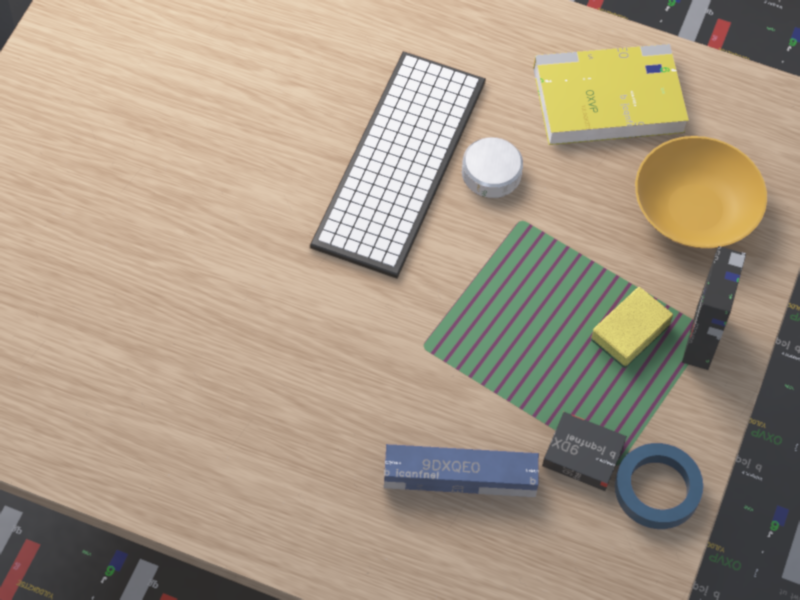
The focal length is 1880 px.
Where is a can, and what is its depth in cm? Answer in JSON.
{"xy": [492, 167], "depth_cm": 263.0}
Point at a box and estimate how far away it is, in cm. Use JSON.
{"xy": [584, 451], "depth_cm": 242.9}
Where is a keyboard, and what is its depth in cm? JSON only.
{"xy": [398, 165], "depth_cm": 264.7}
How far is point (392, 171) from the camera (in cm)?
264.2
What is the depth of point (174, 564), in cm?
320.3
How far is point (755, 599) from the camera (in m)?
3.208
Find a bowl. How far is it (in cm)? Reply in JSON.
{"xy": [700, 192], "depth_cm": 265.8}
